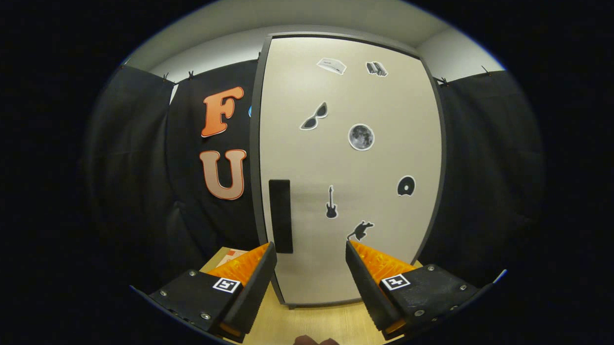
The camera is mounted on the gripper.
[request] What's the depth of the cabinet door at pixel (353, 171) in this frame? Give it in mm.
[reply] 245 millimetres
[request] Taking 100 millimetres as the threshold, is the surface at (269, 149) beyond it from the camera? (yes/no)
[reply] yes
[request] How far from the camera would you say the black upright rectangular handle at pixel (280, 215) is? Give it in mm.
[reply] 234 millimetres
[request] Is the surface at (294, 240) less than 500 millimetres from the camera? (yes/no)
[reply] yes
